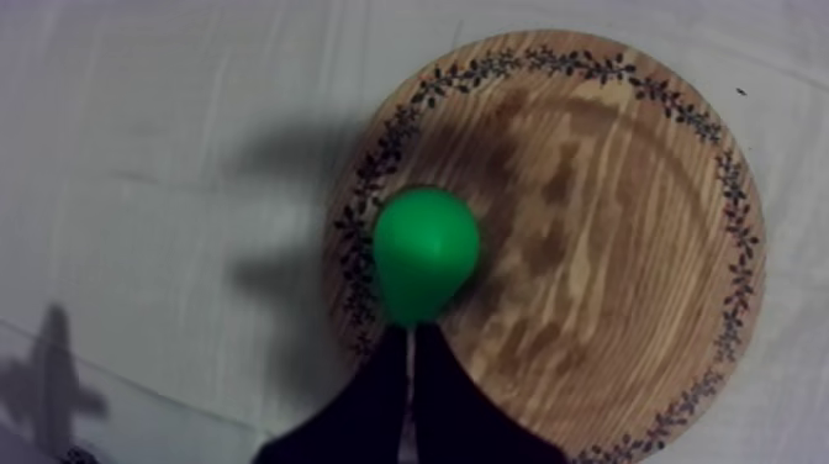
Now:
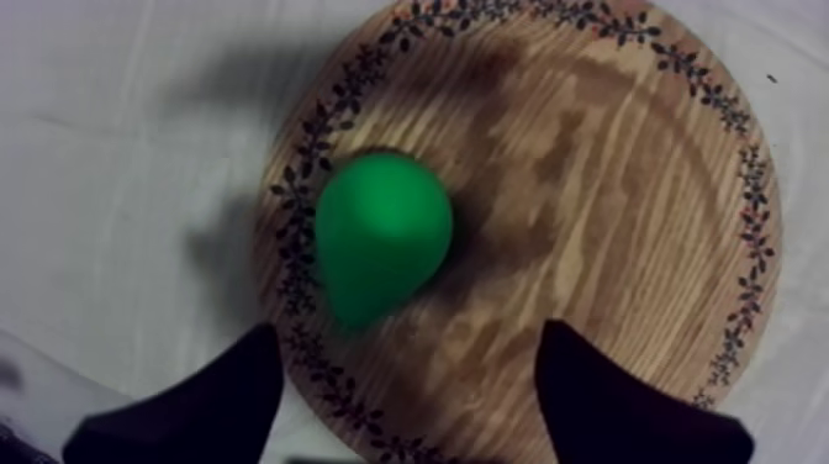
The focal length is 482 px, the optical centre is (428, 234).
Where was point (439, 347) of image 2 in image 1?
[479, 345]
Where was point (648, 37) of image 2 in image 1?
[625, 74]
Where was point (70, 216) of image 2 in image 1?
[157, 258]
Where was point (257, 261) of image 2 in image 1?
[325, 283]
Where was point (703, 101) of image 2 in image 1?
[678, 120]
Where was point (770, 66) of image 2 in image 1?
[737, 81]
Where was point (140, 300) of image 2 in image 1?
[222, 325]
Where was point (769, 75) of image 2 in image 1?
[738, 89]
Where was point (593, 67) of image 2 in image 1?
[583, 104]
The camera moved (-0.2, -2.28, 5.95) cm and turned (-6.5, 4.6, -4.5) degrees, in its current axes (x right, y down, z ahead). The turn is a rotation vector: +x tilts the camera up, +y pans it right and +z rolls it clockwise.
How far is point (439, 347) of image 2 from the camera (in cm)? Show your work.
Match in image 1: (479, 345)
Lens distortion: small
Without the rotation = (479, 345) rotated by (6.5, -4.6, 4.5) degrees = (433, 290)
Parallax in y = 290 − 347 = -57 px
Pixels from centre = 290 − 234 = 56 px
Depth = (focal length × move down − pixels from centre × move ahead) / parallax = (482 × (-2.28) − 56 × 5.95) / (-57) = (-1098.96 − 333.2) / (-57) = -1432.16 / (-57) = 25.1 cm
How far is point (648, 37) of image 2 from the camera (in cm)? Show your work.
Match in image 1: (625, 74)
Lens distortion: too large to triangulate
Depth by eye ≈ 23.0 cm
